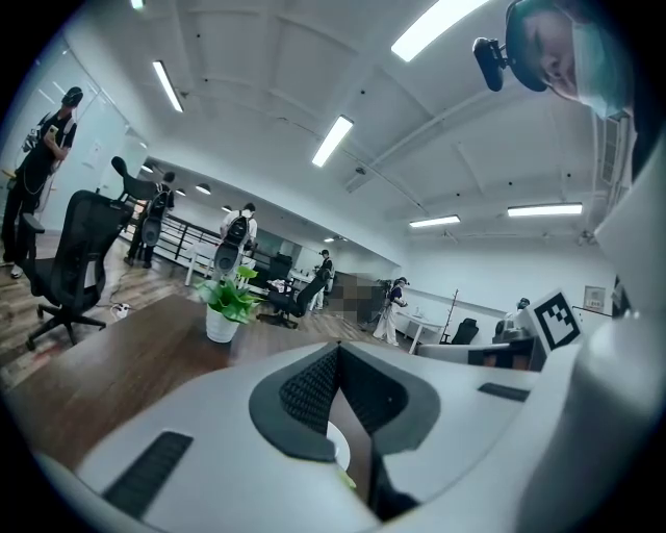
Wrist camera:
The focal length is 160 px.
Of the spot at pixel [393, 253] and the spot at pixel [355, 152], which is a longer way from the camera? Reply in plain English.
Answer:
Of the two, the spot at pixel [393, 253] and the spot at pixel [355, 152], the farther is the spot at pixel [393, 253].
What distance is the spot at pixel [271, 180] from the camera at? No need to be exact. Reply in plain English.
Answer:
The spot at pixel [271, 180] has a depth from the camera of 11 feet.
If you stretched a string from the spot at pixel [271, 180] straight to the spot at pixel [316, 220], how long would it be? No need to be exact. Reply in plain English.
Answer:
Going straight from the spot at pixel [271, 180] to the spot at pixel [316, 220] covers 5 feet.
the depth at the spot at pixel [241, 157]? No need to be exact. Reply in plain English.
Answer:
From the lens, the spot at pixel [241, 157] is about 10 feet away.
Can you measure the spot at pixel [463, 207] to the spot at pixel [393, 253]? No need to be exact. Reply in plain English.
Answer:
A string stretched from the spot at pixel [463, 207] to the spot at pixel [393, 253] would measure 8 feet.
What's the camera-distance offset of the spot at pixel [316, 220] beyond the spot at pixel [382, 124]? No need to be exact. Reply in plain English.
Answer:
In this image, the spot at pixel [316, 220] is behind the spot at pixel [382, 124] by roughly 6 feet.
